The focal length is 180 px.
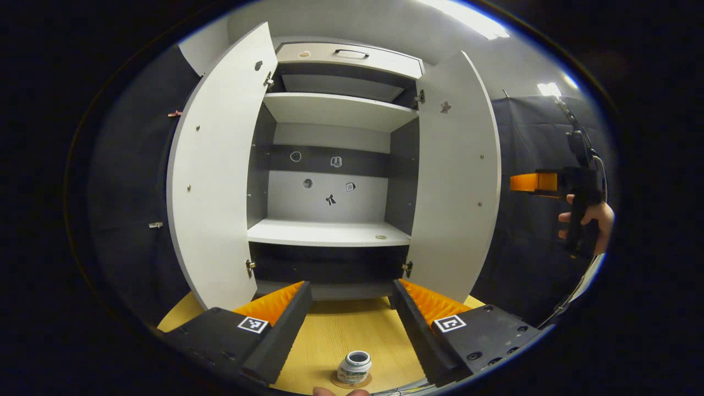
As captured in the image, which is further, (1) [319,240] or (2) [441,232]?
(1) [319,240]

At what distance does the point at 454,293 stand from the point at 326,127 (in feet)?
2.524

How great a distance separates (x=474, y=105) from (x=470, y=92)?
0.044 metres

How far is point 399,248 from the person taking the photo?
0.557 m

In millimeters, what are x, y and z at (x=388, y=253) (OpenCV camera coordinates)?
(143, 230, 640)

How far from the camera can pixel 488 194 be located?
0.793ft

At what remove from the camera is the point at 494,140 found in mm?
217

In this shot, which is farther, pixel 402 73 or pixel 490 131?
pixel 402 73

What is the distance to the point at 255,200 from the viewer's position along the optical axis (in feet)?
1.668

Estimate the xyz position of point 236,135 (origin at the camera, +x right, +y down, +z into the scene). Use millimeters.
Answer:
(-241, -156, 286)

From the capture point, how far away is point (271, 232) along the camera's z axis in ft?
1.497

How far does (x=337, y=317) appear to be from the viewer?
486mm

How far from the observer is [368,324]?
45.5cm

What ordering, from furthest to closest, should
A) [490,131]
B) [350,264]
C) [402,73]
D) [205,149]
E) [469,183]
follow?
[350,264], [402,73], [469,183], [490,131], [205,149]

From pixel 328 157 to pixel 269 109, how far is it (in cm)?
32.3

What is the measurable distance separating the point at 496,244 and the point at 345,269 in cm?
103.7

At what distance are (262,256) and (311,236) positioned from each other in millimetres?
294

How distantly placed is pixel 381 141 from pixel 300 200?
45.7 cm

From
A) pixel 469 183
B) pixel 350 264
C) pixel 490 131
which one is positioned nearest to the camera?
pixel 490 131

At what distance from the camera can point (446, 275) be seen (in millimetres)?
317

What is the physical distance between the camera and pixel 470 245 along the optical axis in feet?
0.889

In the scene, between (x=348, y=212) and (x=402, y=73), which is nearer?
(x=402, y=73)

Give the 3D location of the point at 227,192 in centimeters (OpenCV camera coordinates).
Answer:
(-24.9, -2.0, 29.0)
